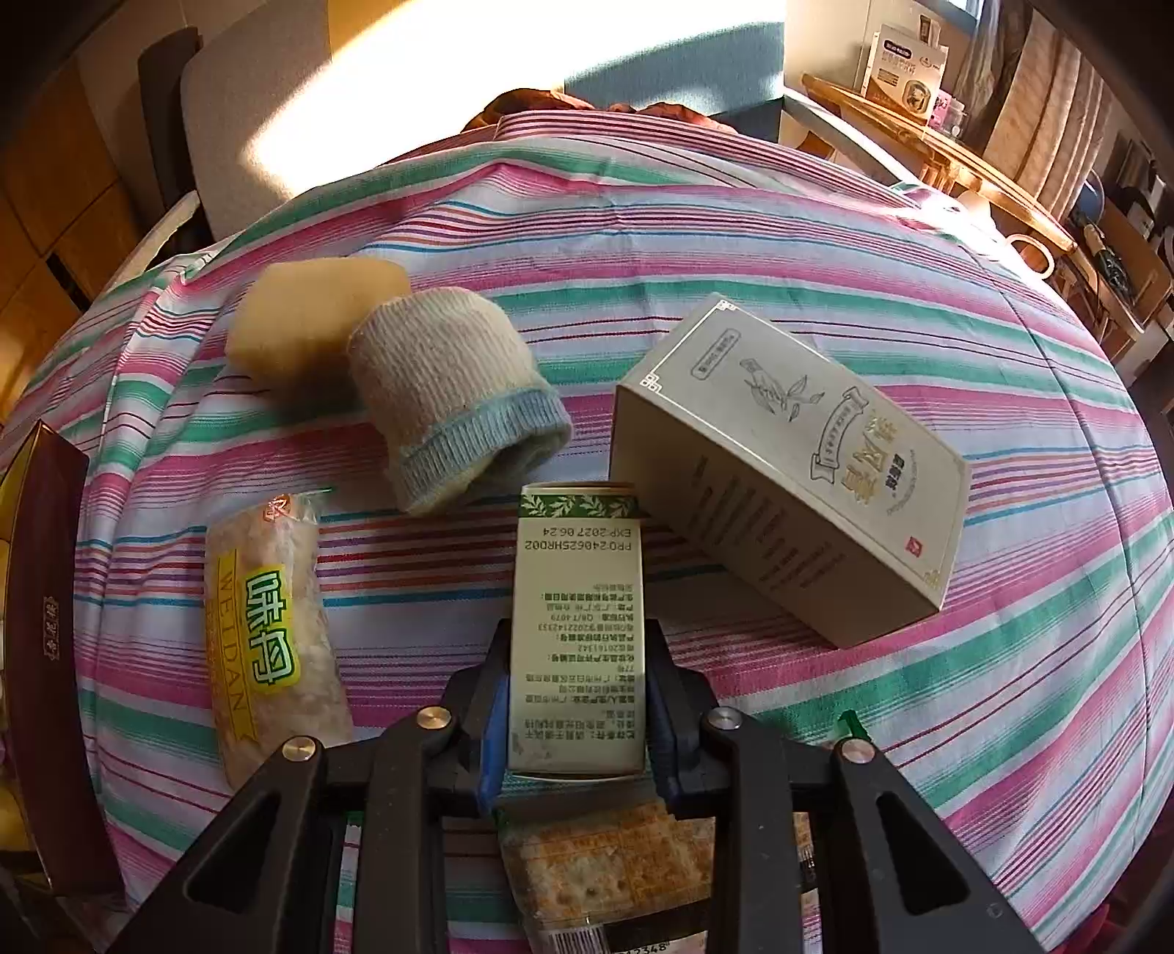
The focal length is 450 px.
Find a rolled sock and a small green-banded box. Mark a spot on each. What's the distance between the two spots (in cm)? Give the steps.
Rolled sock: pixel (452, 403), depth ≈ 11.6 cm
Small green-banded box: pixel (578, 610), depth ≈ 10.0 cm
Gap in the image plane ≈ 6.2 cm
Depth gap = 11.6 - 10.0 = 1.6 cm
Distance = √(gap in the image plane² + depth gap²) = √(6.2² + 1.6²) = 6.4 cm
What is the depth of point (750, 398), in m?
0.10
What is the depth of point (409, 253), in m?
0.20
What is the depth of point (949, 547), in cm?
8.4
